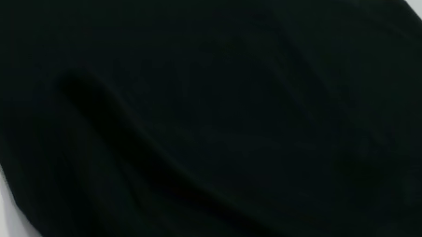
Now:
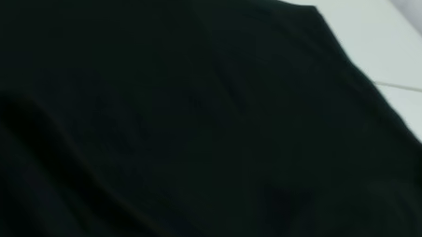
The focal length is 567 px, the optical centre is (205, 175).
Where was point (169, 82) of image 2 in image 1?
[304, 128]
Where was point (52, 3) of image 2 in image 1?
[182, 60]
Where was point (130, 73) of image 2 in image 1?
[263, 123]
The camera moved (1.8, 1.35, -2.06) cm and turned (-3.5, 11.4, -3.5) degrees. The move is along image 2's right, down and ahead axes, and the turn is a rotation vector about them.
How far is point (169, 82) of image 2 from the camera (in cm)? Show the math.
In image 1: (304, 128)
Lens distortion: small
With the camera's turn undone = (304, 128) rotated by (3.5, -11.4, 3.5) degrees = (194, 96)
Parallax in x = 194 - 169 = 25 px
Pixels from centre = 194 - 205 = -11 px
Depth = (focal length * move right - pixels from centre * move ahead) / parallax = (567 * 1.8 - (-11) * (-2.06)) / 25 = (1020.6 - 22.66) / 25 = 997.94 / 25 = 39.9 cm
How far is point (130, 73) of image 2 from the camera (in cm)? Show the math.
In image 1: (263, 123)
Lens distortion: small
With the camera's turn undone = (263, 123) rotated by (3.5, -11.4, 3.5) degrees = (154, 88)
Parallax in x = 154 - 130 = 24 px
Pixels from centre = 154 - 205 = -51 px
Depth = (focal length * move right - pixels from centre * move ahead) / parallax = (567 * 1.8 - (-51) * (-2.06)) / 24 = (1020.6 - 105.06) / 24 = 915.54 / 24 = 38.1 cm
